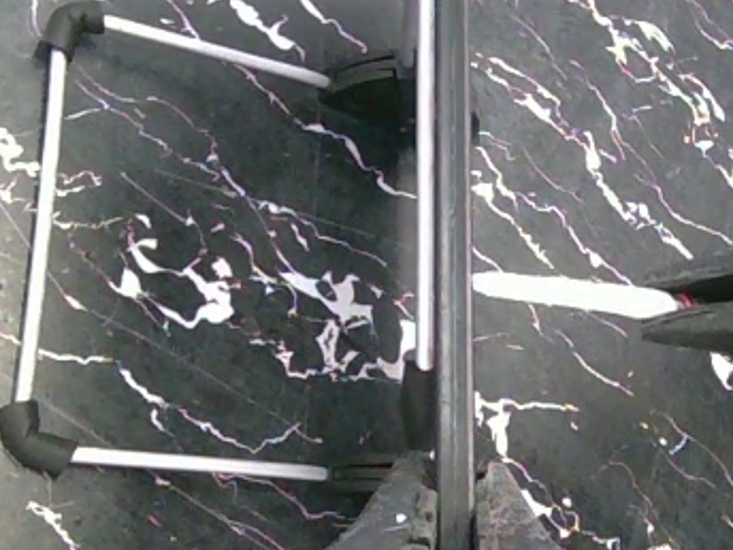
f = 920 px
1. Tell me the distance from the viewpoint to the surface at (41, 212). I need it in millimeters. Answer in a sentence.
The range from the camera to the surface at (41, 212) is 309 millimeters.
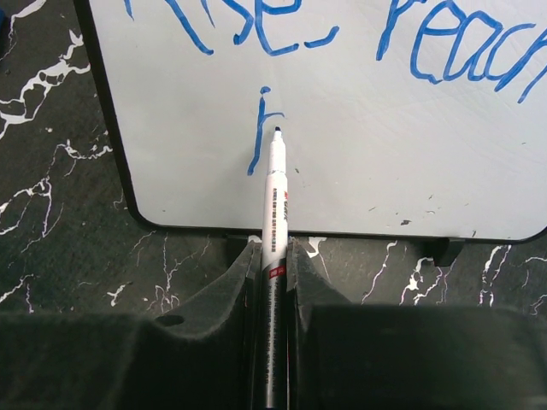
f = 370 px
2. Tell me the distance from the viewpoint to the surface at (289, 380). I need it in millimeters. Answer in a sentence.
The range from the camera to the surface at (289, 380) is 107 millimeters.
